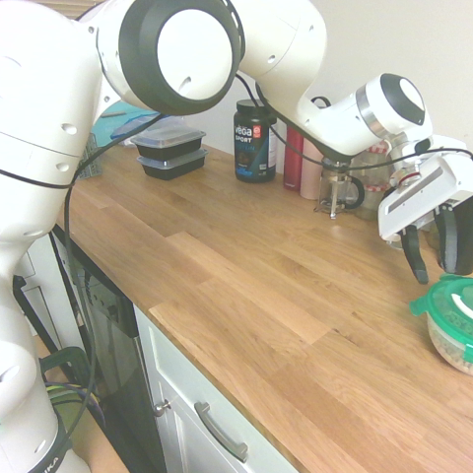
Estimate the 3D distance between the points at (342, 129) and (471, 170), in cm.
20.7
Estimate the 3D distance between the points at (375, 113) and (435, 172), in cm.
12.9
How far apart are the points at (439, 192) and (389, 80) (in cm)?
18.7
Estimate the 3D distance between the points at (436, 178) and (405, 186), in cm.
6.6
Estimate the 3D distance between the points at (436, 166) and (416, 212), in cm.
7.7
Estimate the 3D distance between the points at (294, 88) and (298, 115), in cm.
8.5
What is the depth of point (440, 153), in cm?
56.9
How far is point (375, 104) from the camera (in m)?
0.593
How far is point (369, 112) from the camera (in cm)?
60.3
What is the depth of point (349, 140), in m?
0.643
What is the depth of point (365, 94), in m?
0.605
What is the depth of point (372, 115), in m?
0.602
